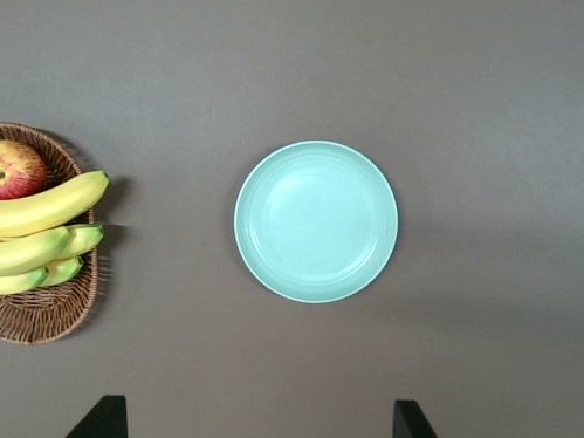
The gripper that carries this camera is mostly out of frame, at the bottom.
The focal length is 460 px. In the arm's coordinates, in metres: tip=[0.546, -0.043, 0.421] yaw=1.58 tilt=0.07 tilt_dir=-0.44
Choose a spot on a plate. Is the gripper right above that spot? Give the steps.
Plate: pixel (315, 216)
Spot straight below the gripper: (291, 251)
Offset right in the picture ~ 0.030 m
Offset up in the picture ~ 0.045 m
Picture right, in the arm's axes = (cos(yaw), sin(yaw)) = (cos(1.58), sin(1.58)) = (-0.009, 1.000)
Picture up, in the arm's axes = (-sin(yaw), cos(yaw)) = (-1.000, -0.009)
Move = offset right * picture right + offset up * picture up = 0.030 * (-0.009, 1.000) + 0.045 * (-1.000, -0.009) = (-0.045, 0.030) m
Target = tip + move = (0.546, -0.043) + (-0.045, 0.030) = (0.501, -0.013) m
Length of the move = sqrt((-0.045)**2 + 0.030**2) = 0.054 m
Lined up (within 0.02 m)? 0.054 >= 0.02, so no
